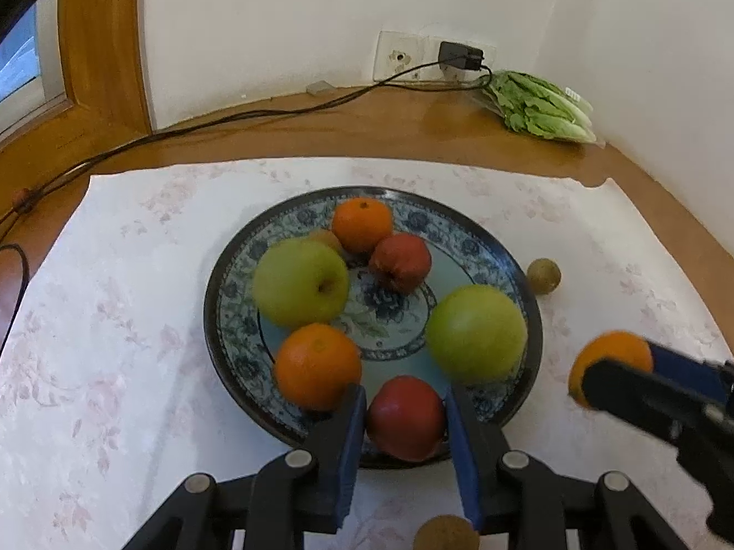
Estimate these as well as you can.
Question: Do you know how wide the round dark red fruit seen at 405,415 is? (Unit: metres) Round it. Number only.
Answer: 0.03

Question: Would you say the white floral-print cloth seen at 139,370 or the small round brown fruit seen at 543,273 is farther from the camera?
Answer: small round brown fruit

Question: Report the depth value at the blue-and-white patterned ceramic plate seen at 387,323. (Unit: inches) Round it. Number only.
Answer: 7

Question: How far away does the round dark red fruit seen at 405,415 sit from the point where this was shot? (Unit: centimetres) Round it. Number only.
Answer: 11

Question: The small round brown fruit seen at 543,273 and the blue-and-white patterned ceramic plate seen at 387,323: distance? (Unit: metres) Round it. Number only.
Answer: 0.11

